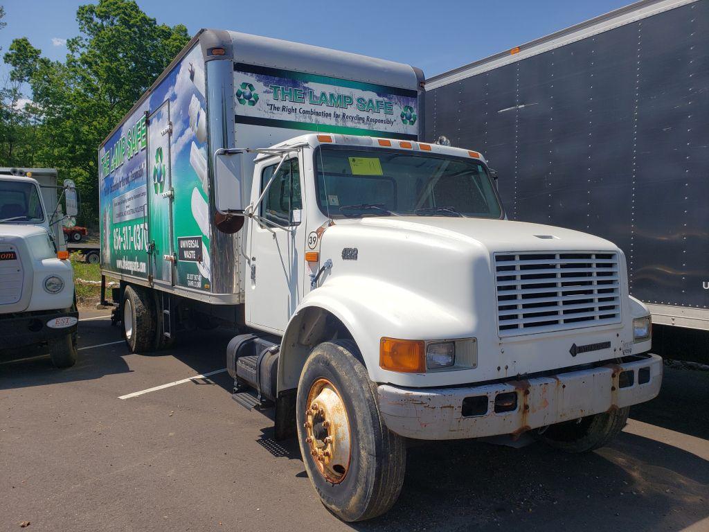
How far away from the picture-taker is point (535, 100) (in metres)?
5.37

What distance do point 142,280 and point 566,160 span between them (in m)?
5.81

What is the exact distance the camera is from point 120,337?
31.4ft

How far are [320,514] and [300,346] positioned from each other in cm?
117

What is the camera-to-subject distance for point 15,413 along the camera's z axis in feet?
17.7

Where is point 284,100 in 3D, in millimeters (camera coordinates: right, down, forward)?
(-662, -1578, 5180)

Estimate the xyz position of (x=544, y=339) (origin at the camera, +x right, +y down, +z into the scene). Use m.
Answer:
(1.08, 0.42, 3.11)

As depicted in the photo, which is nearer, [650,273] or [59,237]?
[650,273]

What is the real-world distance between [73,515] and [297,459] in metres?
1.57

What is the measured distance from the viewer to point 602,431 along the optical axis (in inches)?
156

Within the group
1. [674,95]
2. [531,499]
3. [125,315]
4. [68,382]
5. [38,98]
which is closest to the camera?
[531,499]

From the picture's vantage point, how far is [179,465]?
414cm

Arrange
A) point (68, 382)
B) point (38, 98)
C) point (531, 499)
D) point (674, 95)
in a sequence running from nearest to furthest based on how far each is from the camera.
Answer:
1. point (531, 499)
2. point (674, 95)
3. point (68, 382)
4. point (38, 98)

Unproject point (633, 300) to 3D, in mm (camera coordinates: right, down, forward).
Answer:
(1930, 242, 3770)

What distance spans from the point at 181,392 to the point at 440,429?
164 inches

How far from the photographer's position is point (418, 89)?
5.95 meters

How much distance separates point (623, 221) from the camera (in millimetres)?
4582

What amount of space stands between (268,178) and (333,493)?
262cm

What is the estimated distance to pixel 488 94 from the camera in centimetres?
591

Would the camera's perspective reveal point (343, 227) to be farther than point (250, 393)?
No

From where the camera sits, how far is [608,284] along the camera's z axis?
11.4 feet

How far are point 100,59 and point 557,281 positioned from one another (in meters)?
36.3

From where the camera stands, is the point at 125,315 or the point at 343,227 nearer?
the point at 343,227
